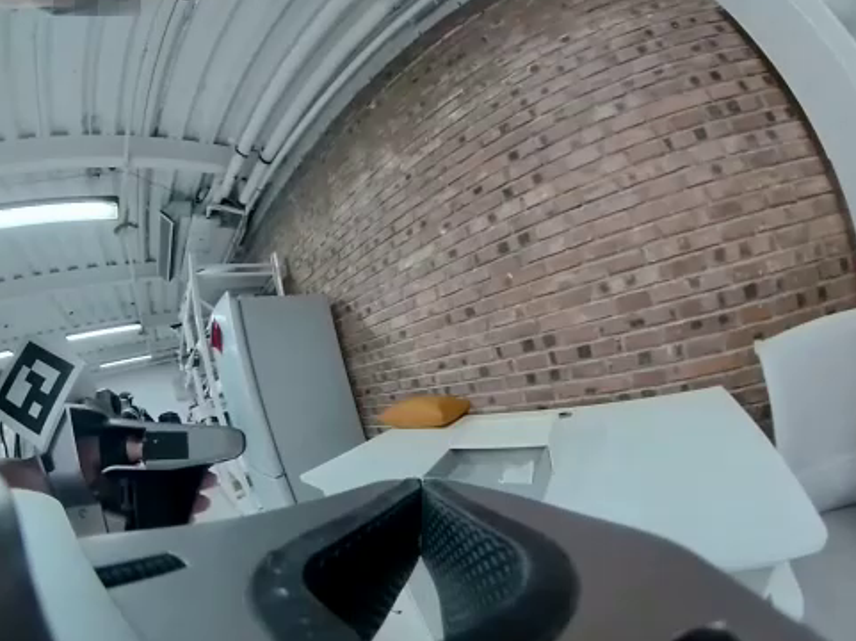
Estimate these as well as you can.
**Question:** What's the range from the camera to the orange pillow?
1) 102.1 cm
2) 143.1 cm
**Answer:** 1)

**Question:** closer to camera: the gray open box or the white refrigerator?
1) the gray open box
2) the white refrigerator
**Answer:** 1)

